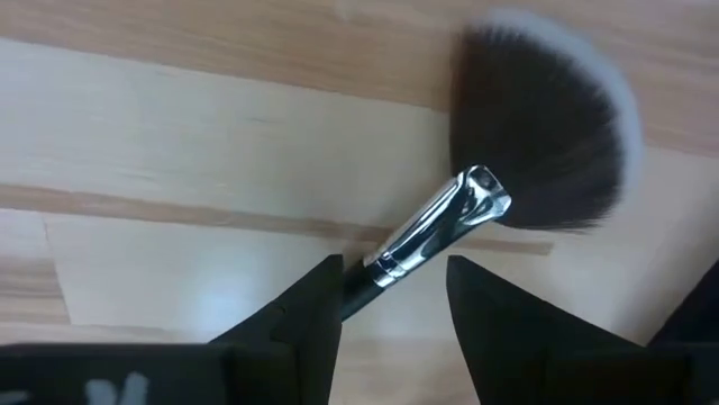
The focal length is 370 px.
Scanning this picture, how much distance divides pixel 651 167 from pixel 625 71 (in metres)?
0.036

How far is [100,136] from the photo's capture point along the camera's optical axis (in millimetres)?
91

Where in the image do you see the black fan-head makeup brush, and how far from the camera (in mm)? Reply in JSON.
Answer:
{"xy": [539, 134], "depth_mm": 102}

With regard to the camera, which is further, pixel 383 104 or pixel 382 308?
pixel 382 308

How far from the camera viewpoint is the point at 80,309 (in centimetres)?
11.9

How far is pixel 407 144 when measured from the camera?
102 mm

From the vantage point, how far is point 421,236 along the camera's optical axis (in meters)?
0.109

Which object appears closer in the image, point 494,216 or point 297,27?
point 297,27

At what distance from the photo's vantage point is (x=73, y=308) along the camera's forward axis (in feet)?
0.389

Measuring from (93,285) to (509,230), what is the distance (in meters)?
0.134

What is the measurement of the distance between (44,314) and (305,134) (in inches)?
4.19

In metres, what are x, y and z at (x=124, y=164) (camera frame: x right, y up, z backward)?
(-0.062, 0.010, -0.096)

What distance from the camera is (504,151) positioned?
10.3 centimetres

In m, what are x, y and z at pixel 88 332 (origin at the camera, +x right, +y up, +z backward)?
(-0.094, -0.044, -0.124)

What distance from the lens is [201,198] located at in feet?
0.339

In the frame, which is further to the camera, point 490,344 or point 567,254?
point 567,254

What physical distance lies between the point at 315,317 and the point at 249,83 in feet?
0.189

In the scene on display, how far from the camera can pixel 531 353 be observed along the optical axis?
62 mm
